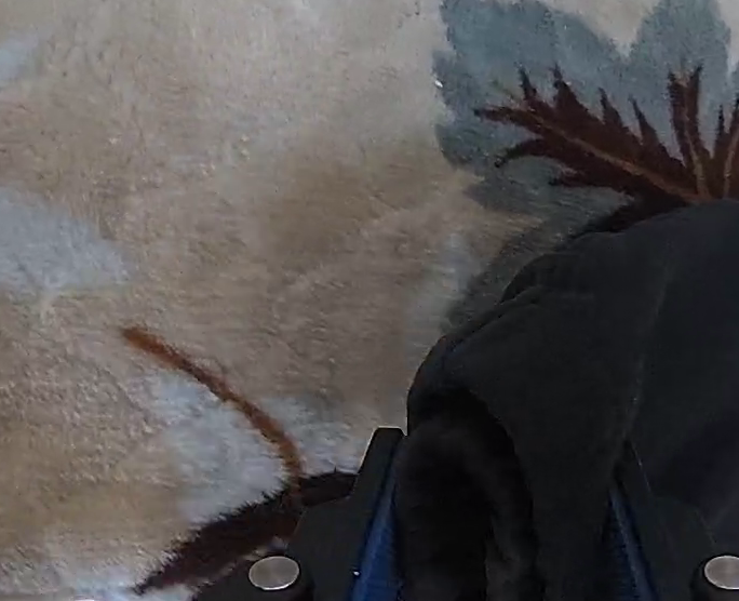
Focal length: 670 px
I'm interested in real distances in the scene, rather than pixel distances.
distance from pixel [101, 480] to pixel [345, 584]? 4.8 centimeters
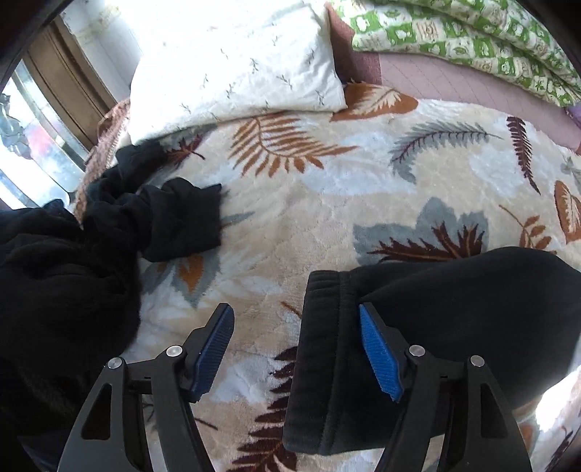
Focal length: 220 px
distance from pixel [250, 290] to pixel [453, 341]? 16.5 centimeters
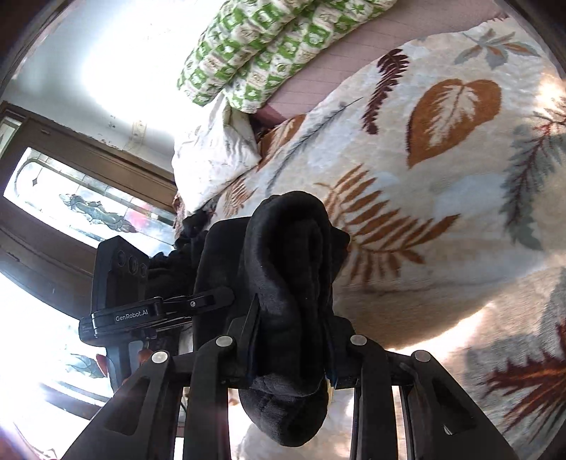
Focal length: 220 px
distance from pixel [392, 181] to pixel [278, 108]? 39.3 centimeters
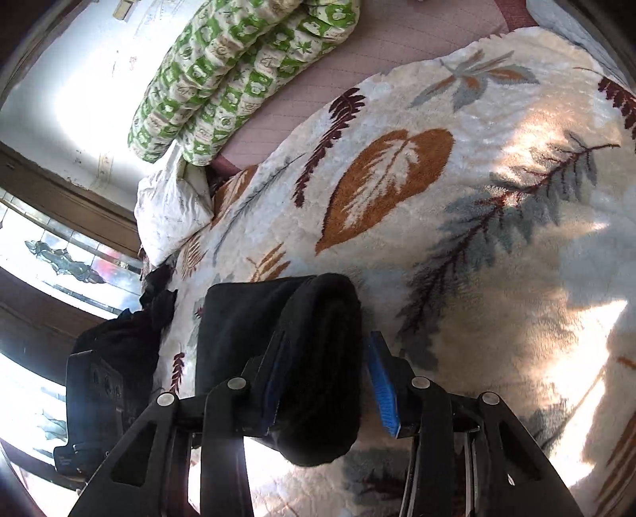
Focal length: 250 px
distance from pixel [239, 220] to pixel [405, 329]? 35.3 centimeters
